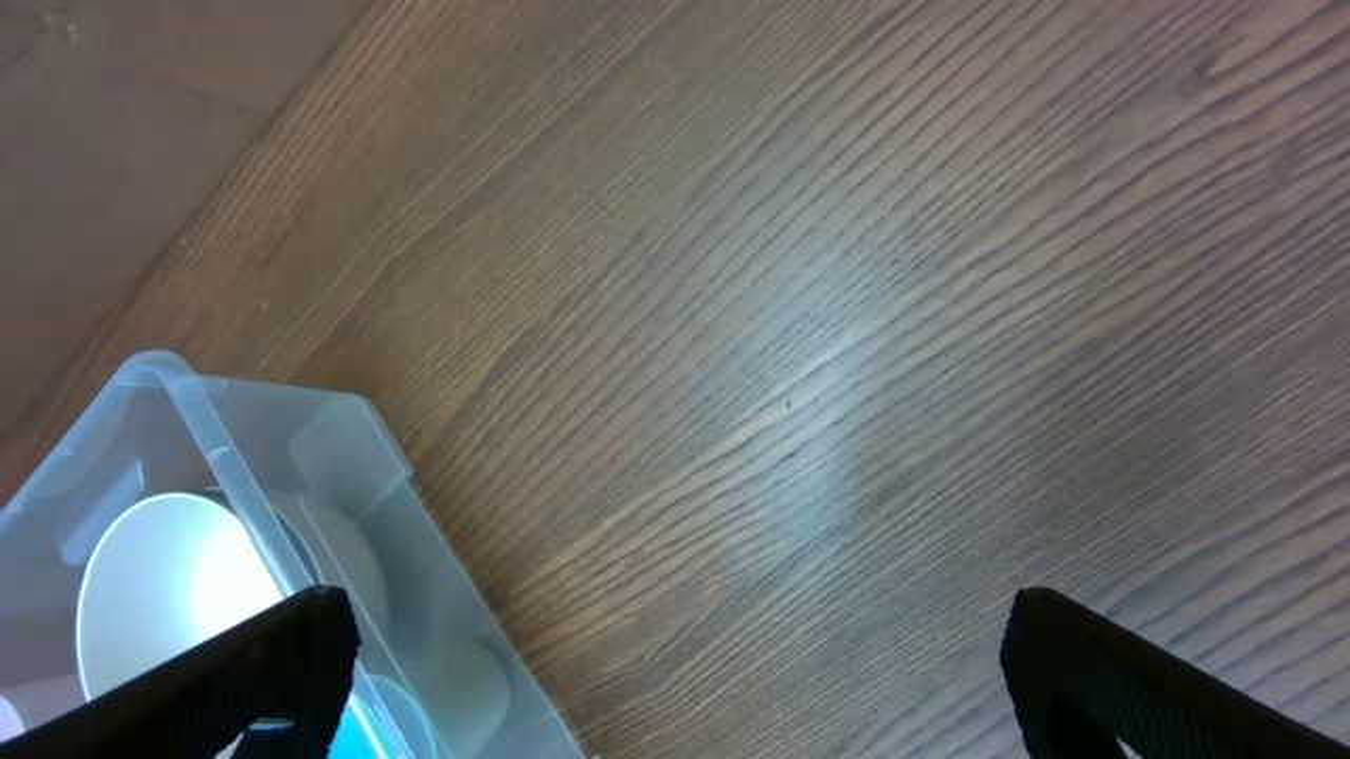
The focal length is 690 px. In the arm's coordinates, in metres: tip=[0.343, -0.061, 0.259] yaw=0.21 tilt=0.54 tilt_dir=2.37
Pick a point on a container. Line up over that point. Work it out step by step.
Container: at (283, 450)
Where the gripper would land: (838, 453)
Gap right in the image ≈ -0.289 m
Gap up in the image ≈ -0.003 m
Image right, in the arm's axes = (cos(yaw), sin(yaw)) = (cos(0.21), sin(0.21)) = (0.978, 0.208)
Image up, in the arm's axes = (-sin(yaw), cos(yaw)) = (-0.208, 0.978)
Move = gap right × image right + gap up × image up = -0.289 × (0.978, 0.208) + (-0.003) × (-0.208, 0.978) = (-0.282, -0.063) m
New position = tip + move = (0.343, -0.061) + (-0.282, -0.063) = (0.061, -0.124) m
Length of the move = √((-0.282)² + (-0.063)²) = 0.289 m
Already lined up (within 0.02 m)? 0.289 ≥ 0.02, so no
